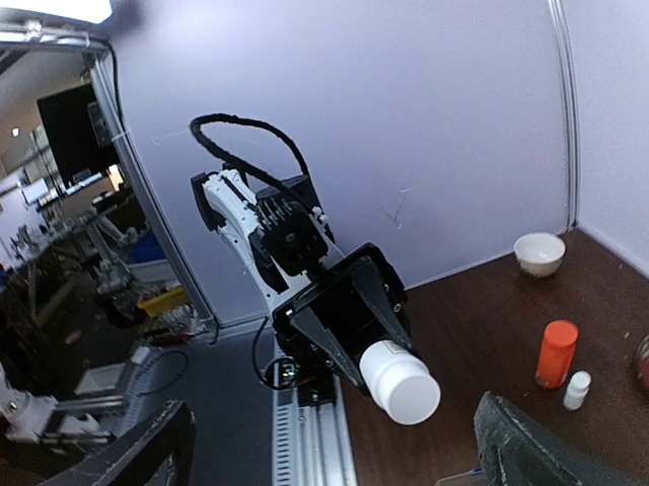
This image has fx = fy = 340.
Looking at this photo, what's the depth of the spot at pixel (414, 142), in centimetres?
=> 70.1 centimetres.
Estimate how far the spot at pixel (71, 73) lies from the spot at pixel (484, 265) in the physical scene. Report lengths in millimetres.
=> 1042 millimetres.
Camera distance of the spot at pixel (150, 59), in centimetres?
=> 56.4 centimetres.
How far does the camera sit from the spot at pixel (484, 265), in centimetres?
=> 76.2 centimetres.
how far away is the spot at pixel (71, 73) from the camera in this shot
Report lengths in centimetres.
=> 53.7 centimetres.
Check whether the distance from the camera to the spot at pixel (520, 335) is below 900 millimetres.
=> Yes.
